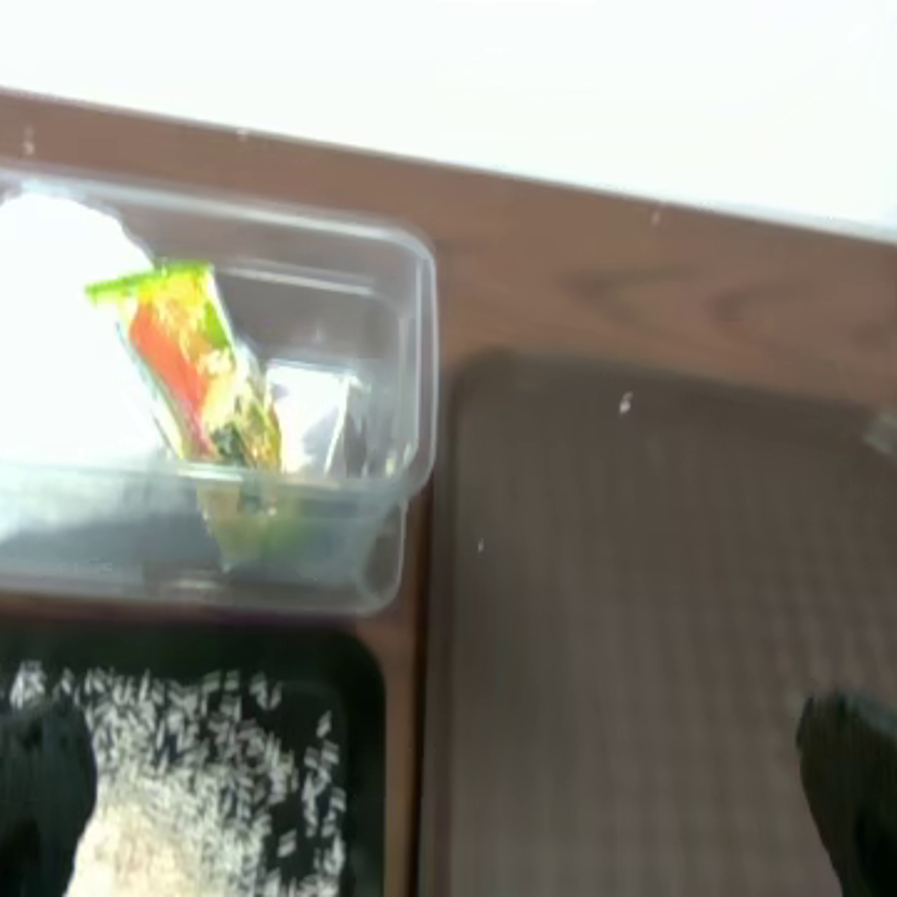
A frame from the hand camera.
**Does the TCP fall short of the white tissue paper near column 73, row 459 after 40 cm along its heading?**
No.

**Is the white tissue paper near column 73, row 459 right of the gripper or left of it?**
Left.

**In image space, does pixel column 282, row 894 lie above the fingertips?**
No.

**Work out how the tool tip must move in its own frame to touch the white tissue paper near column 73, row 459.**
12.1 cm to the left, 4.7 cm down, 16.5 cm forward.

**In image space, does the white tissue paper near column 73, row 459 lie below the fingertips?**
No.

